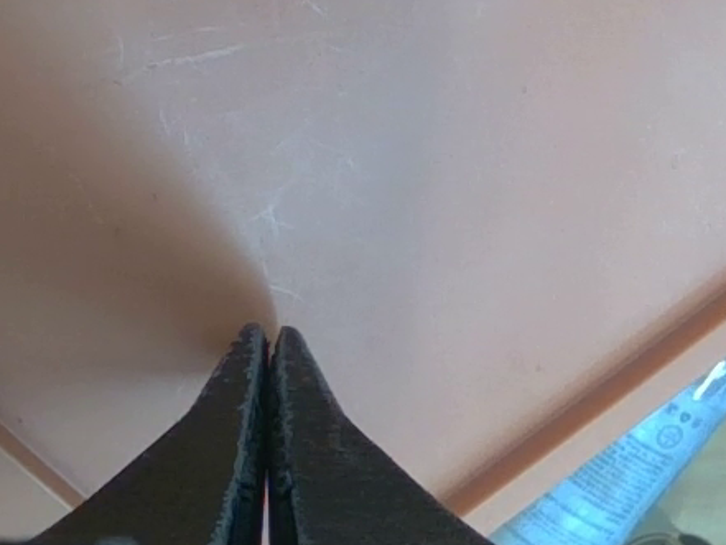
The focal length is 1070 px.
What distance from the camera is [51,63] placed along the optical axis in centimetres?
11.8

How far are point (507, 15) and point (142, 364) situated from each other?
67 mm

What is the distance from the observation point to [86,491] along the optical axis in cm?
14.8

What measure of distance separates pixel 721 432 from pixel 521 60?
0.335m

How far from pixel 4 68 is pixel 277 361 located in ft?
0.161

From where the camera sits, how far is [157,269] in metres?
0.136

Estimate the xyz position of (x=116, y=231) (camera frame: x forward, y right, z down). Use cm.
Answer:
(13.1, -3.1, -0.5)

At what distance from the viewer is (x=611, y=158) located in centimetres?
15.8

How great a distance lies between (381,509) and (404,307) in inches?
2.72

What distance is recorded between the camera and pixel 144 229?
13.3cm

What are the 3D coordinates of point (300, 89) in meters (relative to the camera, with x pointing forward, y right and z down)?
(0.133, -0.008, -0.023)

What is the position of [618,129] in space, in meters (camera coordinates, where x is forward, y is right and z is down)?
(0.156, 0.036, -0.021)

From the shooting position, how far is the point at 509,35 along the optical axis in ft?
0.463

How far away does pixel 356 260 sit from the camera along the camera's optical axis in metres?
0.149

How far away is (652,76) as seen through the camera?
0.153 meters

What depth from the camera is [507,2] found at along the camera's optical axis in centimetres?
13.9

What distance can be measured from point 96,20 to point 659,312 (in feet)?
0.341
